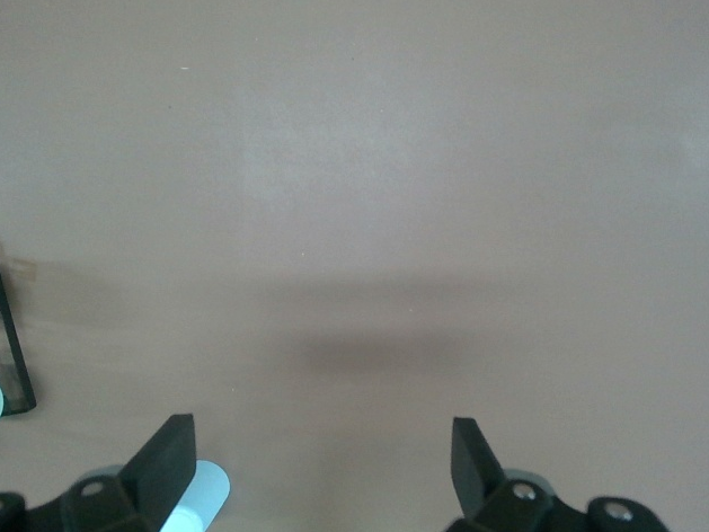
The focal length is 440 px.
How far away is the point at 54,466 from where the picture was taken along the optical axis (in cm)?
58.3

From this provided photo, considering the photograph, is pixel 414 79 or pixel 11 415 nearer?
pixel 414 79

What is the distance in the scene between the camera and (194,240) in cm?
54.3

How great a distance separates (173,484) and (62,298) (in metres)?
0.525

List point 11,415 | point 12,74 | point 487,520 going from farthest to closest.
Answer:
point 11,415 → point 12,74 → point 487,520

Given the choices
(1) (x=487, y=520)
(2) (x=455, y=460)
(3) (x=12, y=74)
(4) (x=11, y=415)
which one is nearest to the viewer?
(1) (x=487, y=520)

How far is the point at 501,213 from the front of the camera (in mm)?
541

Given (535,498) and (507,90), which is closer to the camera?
(535,498)

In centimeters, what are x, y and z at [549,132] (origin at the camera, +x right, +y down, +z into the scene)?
(23.8, -16.3, 52.8)

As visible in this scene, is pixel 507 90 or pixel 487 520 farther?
pixel 507 90

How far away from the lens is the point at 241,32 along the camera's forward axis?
50.9 centimetres

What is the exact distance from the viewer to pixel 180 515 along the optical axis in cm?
50.4

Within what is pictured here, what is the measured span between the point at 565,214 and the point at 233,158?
0.415 m

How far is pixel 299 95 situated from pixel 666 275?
1.693 feet

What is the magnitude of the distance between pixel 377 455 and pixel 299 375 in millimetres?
153

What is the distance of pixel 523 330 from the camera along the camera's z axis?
56.2cm

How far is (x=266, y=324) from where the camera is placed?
21.97 inches

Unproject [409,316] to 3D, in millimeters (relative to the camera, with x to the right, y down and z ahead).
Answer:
(71, 64, 558)

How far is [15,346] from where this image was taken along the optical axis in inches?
21.92

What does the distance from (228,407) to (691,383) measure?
61.7cm

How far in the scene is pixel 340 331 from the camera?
560 millimetres

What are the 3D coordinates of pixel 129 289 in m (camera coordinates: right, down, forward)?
(-0.285, 0.029, 0.551)

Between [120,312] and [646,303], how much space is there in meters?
0.678
